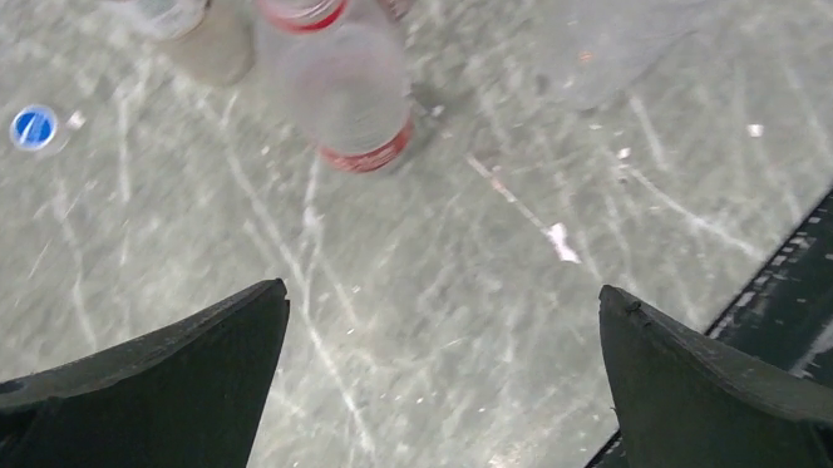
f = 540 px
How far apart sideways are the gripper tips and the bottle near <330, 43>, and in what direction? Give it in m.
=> left: 0.043 m
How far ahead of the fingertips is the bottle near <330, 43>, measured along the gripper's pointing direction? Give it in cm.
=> 9.3 cm
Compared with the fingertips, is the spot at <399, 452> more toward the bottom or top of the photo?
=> bottom
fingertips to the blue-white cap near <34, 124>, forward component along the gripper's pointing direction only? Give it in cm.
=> 21.6 cm
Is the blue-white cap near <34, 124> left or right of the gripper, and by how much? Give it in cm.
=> left: 30.2 cm
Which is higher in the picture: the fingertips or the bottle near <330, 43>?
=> the bottle near <330, 43>
